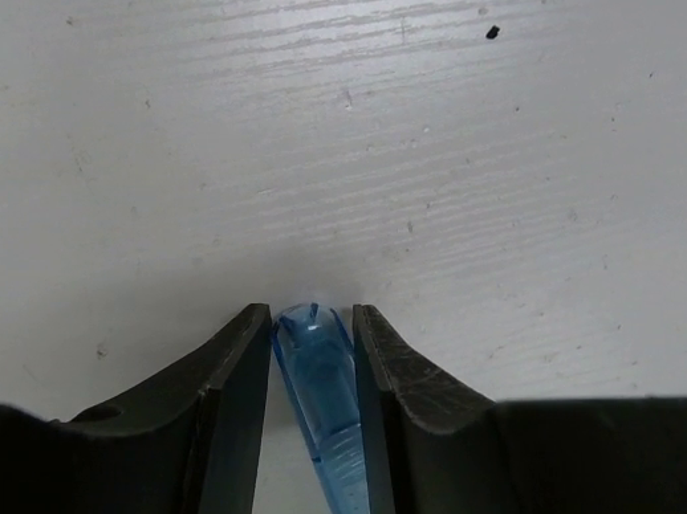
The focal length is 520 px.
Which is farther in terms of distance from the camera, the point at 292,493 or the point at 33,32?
the point at 292,493

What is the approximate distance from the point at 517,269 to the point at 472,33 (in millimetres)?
70

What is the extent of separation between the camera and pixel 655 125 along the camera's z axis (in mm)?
156

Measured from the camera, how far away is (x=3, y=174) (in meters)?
0.137

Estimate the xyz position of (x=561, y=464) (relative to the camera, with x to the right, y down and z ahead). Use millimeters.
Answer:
(13, 13, 32)

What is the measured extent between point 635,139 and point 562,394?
0.268ft

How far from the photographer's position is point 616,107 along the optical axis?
15.4 centimetres

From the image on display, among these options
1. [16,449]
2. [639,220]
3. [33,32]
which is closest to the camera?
[16,449]

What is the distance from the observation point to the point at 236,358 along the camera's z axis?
0.100 meters

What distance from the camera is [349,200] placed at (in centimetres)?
14.9

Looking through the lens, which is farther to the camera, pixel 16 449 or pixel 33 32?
pixel 33 32

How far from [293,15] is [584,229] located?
0.346 ft

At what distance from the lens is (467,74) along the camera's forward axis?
147mm

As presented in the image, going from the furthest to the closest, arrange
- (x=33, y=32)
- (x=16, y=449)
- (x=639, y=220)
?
(x=639, y=220) > (x=33, y=32) > (x=16, y=449)

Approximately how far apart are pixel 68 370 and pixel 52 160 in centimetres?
6.0

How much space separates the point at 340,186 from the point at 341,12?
0.047 m

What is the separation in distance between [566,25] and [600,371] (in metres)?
0.106

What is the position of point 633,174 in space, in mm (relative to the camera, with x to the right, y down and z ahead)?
(87, -25, 158)

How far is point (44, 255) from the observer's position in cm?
14.1

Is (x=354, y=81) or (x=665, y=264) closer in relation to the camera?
(x=354, y=81)

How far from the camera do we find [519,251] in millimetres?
157

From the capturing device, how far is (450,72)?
5.77 inches

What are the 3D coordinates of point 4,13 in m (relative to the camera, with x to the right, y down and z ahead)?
(-0.088, -0.063, 0.130)
